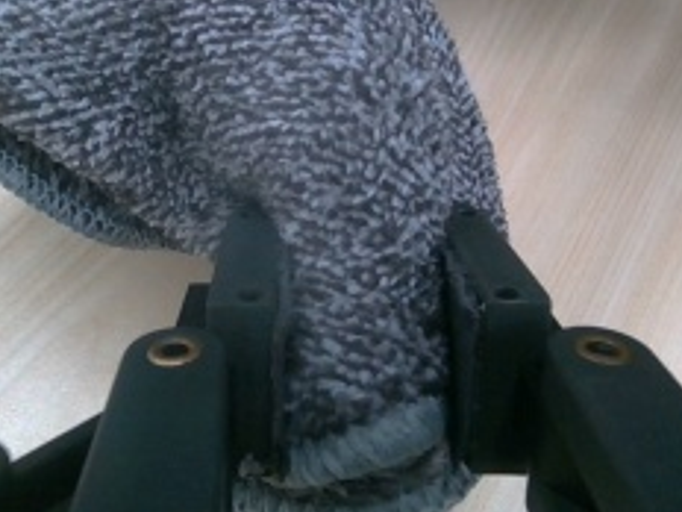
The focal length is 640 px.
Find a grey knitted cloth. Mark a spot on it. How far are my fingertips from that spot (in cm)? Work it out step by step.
Where the fingertips would meet: pixel (345, 251), depth ≈ 11.4 cm
Grey knitted cloth: pixel (151, 19), depth ≈ 9.5 cm
Forward = object depth - fingertip depth = 9.5 - 11.4 = -1.9 cm
Right of the fingertips ≈ -3.0 cm
Down from the fingertips ≈ -3.6 cm
Distance = √(forward² + right² + down²) = √((-1.9)² + (-3.0)² + (-3.6)²) = 5.1 cm
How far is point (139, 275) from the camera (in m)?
0.173
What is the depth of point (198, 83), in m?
0.094
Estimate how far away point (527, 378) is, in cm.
7.7
